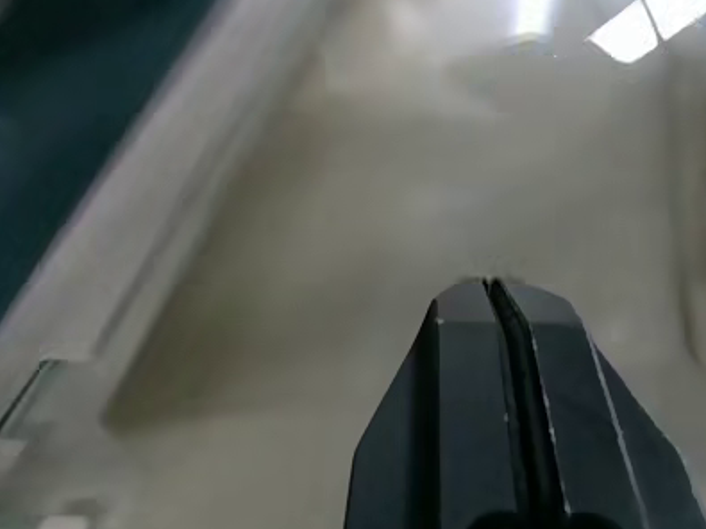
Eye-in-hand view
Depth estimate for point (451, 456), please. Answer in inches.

2.4

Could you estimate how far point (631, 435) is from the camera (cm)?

6.2

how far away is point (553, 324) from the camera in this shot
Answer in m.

0.073

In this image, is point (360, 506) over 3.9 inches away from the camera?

Nope

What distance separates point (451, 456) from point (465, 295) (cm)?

2.5

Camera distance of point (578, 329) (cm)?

7.3

